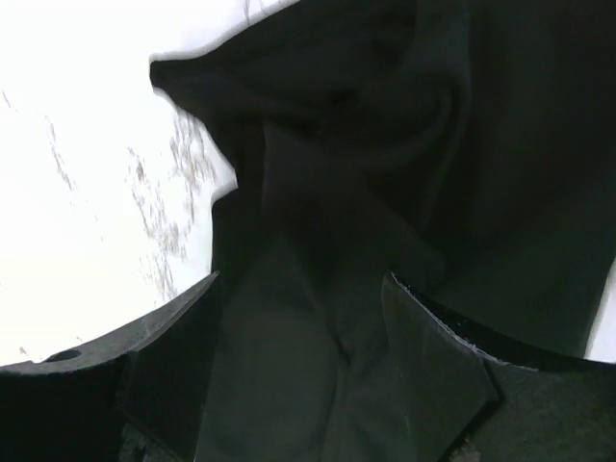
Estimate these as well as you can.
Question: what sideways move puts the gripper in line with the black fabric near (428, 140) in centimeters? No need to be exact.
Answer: right: 5

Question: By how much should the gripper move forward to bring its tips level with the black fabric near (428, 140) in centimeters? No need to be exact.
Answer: 3

